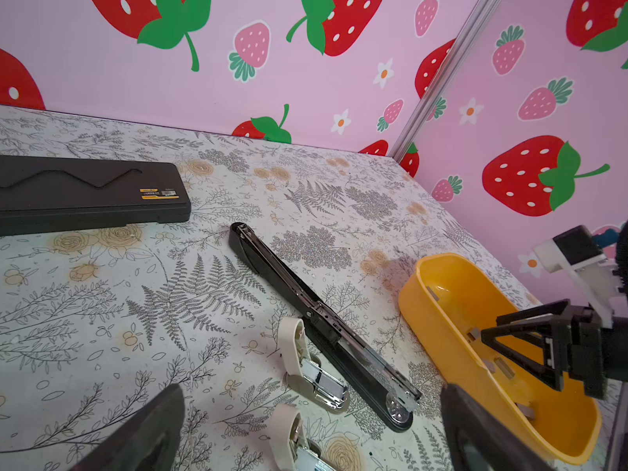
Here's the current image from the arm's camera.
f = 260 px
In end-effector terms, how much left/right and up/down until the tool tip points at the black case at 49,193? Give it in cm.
26.5 left and 1.4 up
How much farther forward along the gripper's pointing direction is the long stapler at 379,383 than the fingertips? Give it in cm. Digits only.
13.0
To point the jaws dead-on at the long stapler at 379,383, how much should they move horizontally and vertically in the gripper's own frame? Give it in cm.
7.2 right and 16.3 down
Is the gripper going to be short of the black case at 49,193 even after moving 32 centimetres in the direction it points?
No.
